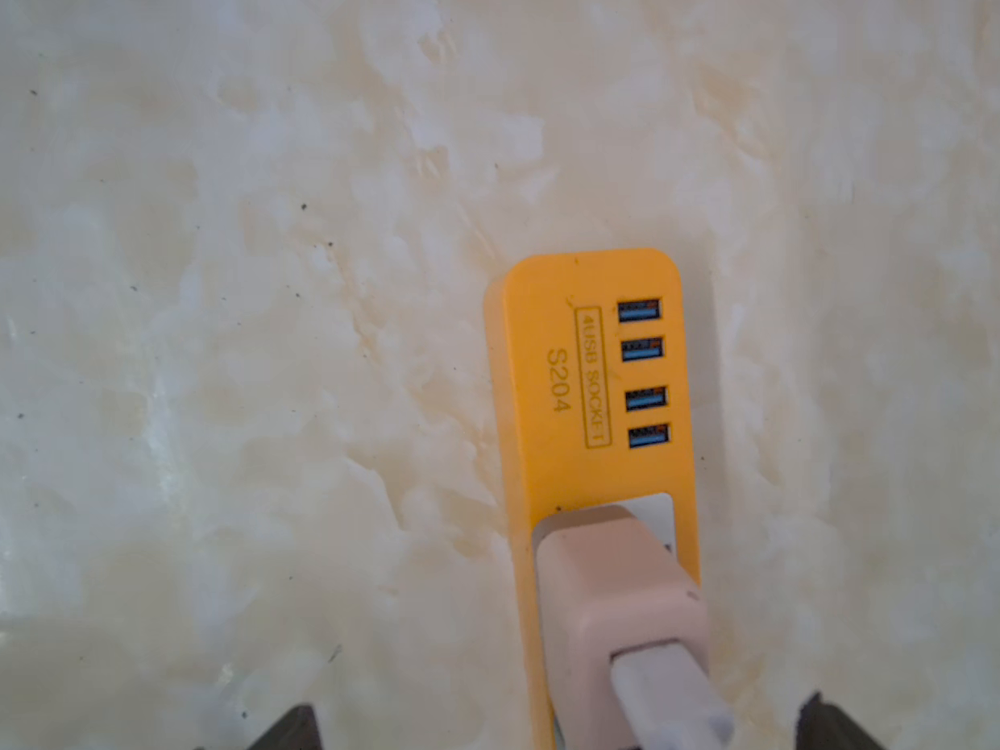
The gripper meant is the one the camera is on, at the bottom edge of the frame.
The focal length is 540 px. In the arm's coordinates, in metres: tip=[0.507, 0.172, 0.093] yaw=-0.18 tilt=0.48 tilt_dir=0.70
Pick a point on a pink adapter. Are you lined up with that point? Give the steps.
Pink adapter: pixel (623, 607)
Where the gripper would land: (485, 586)
Error right in the picture: about 0.012 m
Error up in the picture: about 0.020 m, after correcting for the viewing angle (in raw pixels, the point is below the landing spot)
Picture right, in the arm's axes = (cos(yaw), sin(yaw)) = (cos(-0.18), sin(-0.18)) = (0.984, -0.179)
Picture up, in the arm's axes = (-sin(yaw), cos(yaw)) = (0.179, 0.984)
Move = error right * picture right + error up * picture up = 0.012 * (0.984, -0.179) + 0.020 * (0.179, 0.984) = (0.015, 0.018) m
Target = tip + move = (0.507, 0.172) + (0.015, 0.018) = (0.522, 0.190) m
Length of the move = sqrt(0.015^2 + 0.018^2) = 0.023 m
Lined up (within 0.02 m)? 0.023 >= 0.02, so no
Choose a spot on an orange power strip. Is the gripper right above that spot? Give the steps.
Orange power strip: pixel (583, 375)
Where the gripper would land: (485, 586)
Error right in the picture: about 0.019 m
Error up in the picture: about 0.060 m
Picture right, in the arm's axes = (cos(yaw), sin(yaw)) = (cos(-0.18), sin(-0.18)) = (0.984, -0.179)
Picture up, in the arm's axes = (-sin(yaw), cos(yaw)) = (0.179, 0.984)
Move = error right * picture right + error up * picture up = 0.019 * (0.984, -0.179) + 0.060 * (0.179, 0.984) = (0.029, 0.056) m
Target = tip + move = (0.507, 0.172) + (0.029, 0.056) = (0.536, 0.228) m
Length of the move = sqrt(0.029^2 + 0.056^2) = 0.063 m
Lined up (within 0.02 m)? 0.063 >= 0.02, so no
